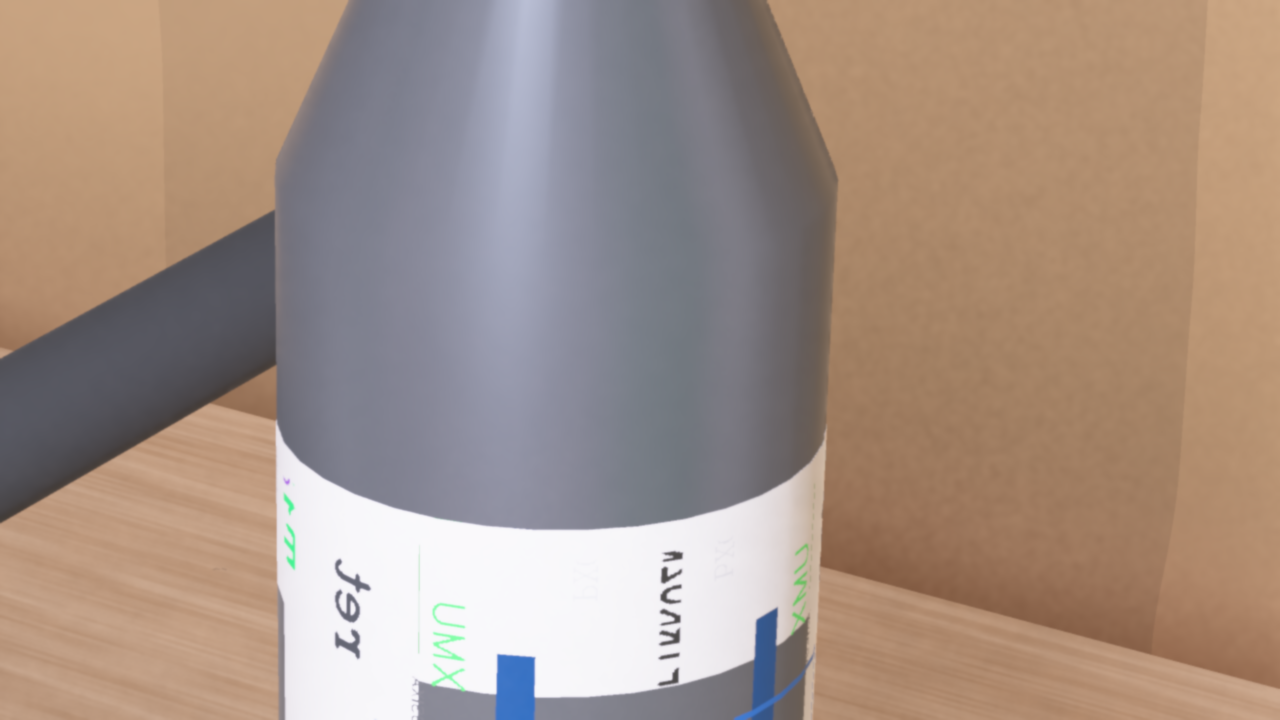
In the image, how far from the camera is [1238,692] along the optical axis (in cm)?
80.6

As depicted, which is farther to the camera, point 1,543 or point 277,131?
point 277,131

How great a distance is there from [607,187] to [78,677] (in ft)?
1.07

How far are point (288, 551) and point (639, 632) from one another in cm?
5.3

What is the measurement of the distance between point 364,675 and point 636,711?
37mm

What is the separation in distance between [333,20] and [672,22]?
469mm

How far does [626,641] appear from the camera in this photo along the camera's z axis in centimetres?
52.2

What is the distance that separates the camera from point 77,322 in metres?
0.61

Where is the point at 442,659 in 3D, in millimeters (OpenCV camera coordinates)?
(-26, 40, 523)

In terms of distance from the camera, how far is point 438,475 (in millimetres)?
514

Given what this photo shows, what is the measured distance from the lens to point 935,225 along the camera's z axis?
2.945ft

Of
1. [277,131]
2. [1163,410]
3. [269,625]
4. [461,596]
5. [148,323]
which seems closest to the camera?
[461,596]

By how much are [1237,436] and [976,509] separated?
7.0 cm

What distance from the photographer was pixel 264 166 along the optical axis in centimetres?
99.0

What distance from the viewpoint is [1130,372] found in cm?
88.4

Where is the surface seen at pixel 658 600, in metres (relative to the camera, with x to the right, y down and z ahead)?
(0.002, 0.032, 0.521)

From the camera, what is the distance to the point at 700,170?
50.6 centimetres

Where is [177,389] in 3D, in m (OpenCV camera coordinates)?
(-0.071, 0.005, 0.611)

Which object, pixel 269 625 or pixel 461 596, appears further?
pixel 269 625

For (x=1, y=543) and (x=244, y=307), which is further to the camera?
(x=1, y=543)

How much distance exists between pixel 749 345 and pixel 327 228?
0.06m

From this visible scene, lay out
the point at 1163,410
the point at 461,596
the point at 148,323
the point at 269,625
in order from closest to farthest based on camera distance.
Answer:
the point at 461,596
the point at 148,323
the point at 269,625
the point at 1163,410

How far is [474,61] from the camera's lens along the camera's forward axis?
0.50m
